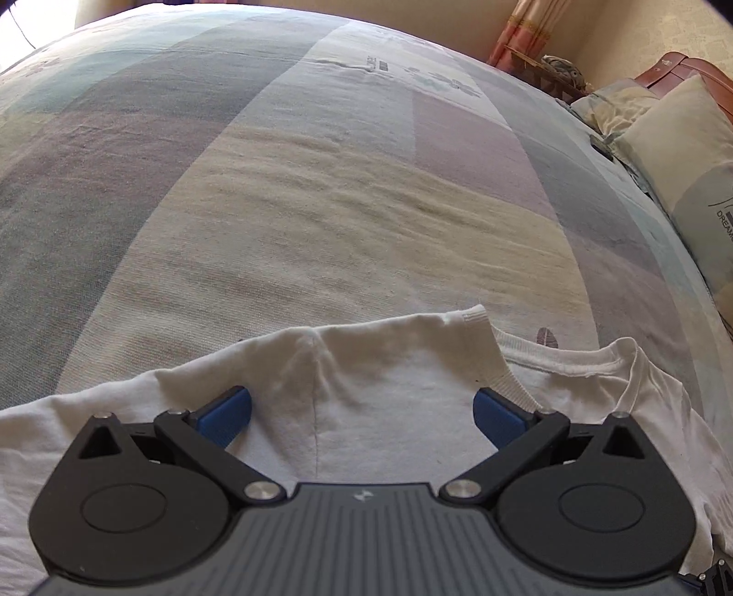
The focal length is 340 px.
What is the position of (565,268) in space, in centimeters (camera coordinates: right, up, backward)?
(18.5, 3.7, -27.1)

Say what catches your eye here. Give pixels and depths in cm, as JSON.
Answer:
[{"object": "bed", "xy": [321, 184], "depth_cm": 23.9}, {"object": "white sweatshirt", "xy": [390, 381], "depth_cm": 17.1}]

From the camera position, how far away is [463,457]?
15.7 centimetres

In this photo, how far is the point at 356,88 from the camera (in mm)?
367

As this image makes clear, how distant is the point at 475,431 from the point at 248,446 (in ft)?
0.376

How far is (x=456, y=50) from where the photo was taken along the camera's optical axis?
5.204 feet

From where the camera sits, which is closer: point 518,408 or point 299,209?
point 518,408

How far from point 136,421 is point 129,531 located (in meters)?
0.099

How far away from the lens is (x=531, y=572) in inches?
1.42

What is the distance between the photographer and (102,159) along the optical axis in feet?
0.651

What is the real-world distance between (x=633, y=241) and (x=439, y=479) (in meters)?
0.462

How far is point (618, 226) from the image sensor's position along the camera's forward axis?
0.383 metres

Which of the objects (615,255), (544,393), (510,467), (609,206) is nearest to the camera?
(510,467)

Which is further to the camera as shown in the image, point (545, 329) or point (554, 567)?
point (545, 329)

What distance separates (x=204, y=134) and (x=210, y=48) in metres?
0.317

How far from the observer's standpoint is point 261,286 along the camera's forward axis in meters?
0.178

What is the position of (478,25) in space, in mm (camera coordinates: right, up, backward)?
(697, 1706, -1435)

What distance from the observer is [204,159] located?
223 millimetres
